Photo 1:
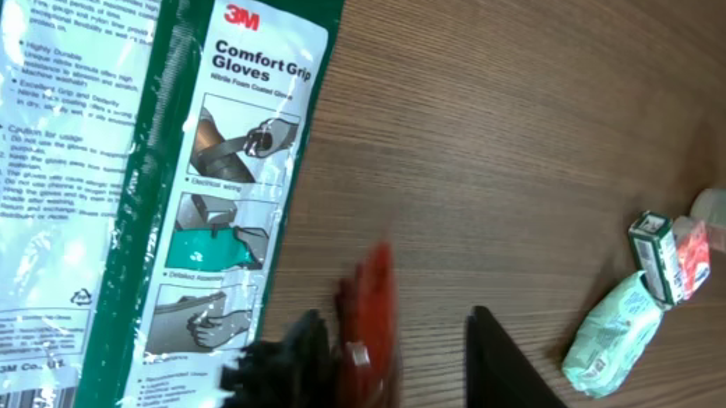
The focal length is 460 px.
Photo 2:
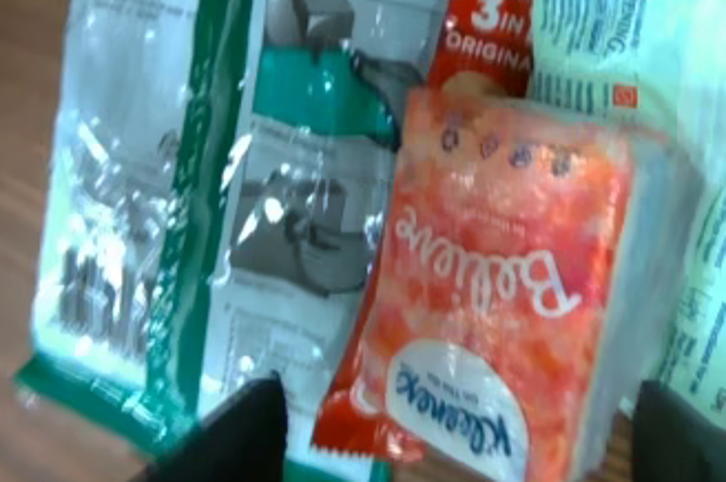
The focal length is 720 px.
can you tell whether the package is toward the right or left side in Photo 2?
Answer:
right
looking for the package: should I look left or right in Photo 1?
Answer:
right
